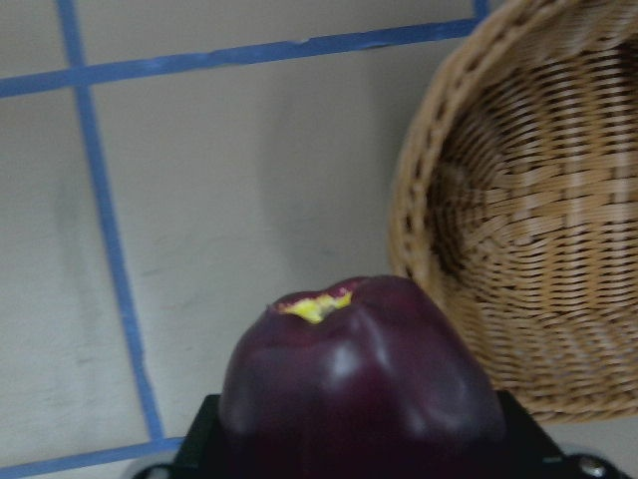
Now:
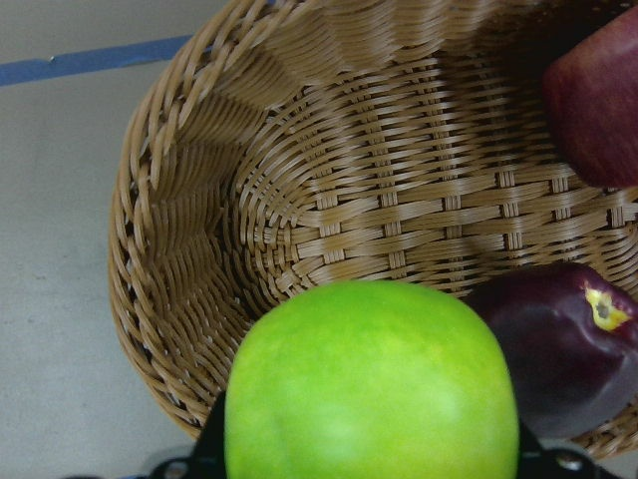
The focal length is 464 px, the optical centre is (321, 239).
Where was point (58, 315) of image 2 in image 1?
[289, 260]
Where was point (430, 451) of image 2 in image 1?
moved
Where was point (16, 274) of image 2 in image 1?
[259, 223]
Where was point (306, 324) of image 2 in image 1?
out of view
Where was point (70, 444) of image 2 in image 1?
hidden
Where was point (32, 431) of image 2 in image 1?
hidden
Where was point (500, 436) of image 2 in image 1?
moved
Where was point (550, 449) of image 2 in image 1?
on the gripper
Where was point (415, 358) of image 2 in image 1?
out of view
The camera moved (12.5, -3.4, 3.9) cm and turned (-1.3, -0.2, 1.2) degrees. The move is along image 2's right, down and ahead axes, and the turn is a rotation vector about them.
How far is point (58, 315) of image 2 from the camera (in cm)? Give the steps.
In image 1: (289, 260)
Lens distortion: small
Corrected for the turn = (289, 260) rotated by (1.3, 0.2, -1.2) degrees = (291, 250)
Disparity in x = 291 - 58 = 233 px
Pixels from centre = 291 - 321 = -30 px
Depth = (focal length * move right - pixels from centre * move ahead) / disparity = (464 * 12.5 - (-30) * 3.9) / 233 = (5800 - (-117)) / 233 = 5917 / 233 = 25.4 cm
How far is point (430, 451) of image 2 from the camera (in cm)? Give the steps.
In image 1: it moved, so can't triangulate
Depth ≈ 10.5 cm
